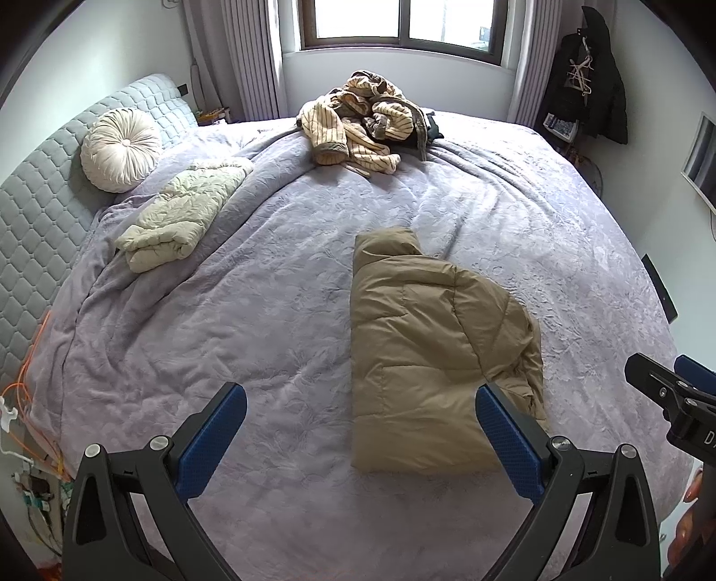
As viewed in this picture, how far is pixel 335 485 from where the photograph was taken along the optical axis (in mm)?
361

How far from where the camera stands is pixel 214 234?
0.631m

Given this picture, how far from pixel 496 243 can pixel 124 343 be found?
0.971m

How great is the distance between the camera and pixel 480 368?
1.178 ft

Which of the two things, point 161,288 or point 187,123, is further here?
point 187,123

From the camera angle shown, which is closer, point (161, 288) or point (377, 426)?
point (377, 426)

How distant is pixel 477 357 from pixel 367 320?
0.168m

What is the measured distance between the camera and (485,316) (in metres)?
0.373

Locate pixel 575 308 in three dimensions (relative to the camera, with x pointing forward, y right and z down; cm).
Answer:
(53.0, 52.9, 0.7)

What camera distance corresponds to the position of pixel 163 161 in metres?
1.028

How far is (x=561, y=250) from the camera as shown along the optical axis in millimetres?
629

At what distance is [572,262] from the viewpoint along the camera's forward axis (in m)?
0.603

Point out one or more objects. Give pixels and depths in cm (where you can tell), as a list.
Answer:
- headboard (35, 196)
- window (402, 22)
- tan puffer jacket (425, 357): 36.1 cm
- bed (278, 322): 53.9 cm

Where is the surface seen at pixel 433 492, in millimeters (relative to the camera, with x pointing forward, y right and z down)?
(341, 112, 285)

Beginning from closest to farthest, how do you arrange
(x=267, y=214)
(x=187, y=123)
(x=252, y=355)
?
(x=252, y=355) → (x=267, y=214) → (x=187, y=123)

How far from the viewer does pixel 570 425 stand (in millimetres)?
379

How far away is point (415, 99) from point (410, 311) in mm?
1863

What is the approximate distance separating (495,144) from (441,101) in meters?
0.827
